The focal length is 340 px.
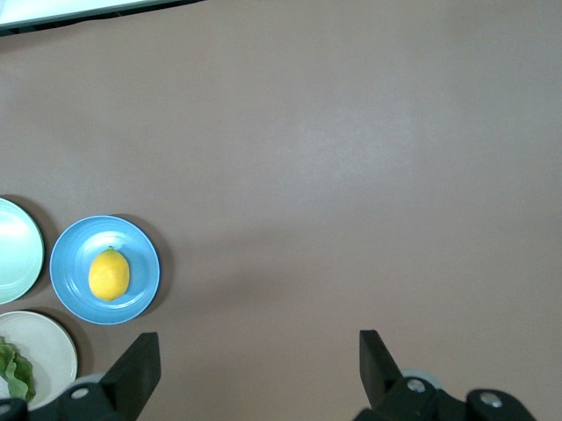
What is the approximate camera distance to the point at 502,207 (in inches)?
23.65

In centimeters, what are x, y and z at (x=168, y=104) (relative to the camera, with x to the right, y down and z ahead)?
(-20.5, -19.1, 60.4)

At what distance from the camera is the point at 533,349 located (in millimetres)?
618

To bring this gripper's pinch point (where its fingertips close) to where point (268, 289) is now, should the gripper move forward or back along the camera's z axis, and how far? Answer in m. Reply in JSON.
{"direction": "forward", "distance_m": 0.458}

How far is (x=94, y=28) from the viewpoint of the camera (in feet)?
1.961

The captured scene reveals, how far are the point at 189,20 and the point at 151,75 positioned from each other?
0.385 ft

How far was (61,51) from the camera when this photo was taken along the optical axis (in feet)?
1.975

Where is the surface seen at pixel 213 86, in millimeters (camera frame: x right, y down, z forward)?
(-122, -223, 600)

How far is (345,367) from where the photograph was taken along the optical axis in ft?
2.062

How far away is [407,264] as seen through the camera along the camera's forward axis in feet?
2.008

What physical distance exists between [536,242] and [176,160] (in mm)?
662

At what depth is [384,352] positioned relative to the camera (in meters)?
0.127

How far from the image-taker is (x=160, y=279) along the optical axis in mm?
626

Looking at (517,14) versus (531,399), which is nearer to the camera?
(517,14)

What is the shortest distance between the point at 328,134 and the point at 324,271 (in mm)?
245

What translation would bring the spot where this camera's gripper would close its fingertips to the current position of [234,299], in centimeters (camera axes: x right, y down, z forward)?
(-7.8, 10.2, 46.2)

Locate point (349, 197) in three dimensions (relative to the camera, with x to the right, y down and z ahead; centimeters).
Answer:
(11.8, -2.5, 60.7)

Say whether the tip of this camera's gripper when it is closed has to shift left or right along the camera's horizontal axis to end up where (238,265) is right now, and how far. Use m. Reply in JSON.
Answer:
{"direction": "left", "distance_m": 0.070}

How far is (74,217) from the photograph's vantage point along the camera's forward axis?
62.2 centimetres

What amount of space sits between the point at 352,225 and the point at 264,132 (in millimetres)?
229

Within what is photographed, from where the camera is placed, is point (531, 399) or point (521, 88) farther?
point (531, 399)

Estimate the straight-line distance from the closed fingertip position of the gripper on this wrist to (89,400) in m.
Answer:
0.080

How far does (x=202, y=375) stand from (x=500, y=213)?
0.622m

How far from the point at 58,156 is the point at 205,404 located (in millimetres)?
537
